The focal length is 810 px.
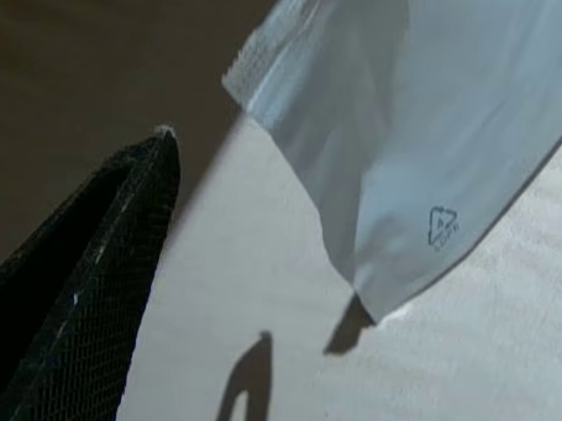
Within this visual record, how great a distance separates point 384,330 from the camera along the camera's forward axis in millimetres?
187

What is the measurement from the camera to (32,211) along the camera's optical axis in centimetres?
23.1

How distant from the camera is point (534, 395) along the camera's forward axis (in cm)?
17.2

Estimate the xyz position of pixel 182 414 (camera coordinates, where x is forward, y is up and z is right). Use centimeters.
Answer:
(19.0, -4.7, -2.2)

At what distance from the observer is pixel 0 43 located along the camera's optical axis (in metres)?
0.266

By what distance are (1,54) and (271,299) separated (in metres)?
0.127

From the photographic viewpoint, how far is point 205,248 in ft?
0.689

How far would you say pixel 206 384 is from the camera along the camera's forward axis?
0.630 feet

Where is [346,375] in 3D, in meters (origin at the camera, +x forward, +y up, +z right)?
(0.184, -0.038, 0.015)

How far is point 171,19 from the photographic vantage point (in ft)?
0.830

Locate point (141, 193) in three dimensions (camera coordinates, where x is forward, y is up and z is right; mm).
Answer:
(108, 2, -18)

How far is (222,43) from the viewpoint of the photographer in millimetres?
243

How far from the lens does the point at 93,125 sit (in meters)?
0.240
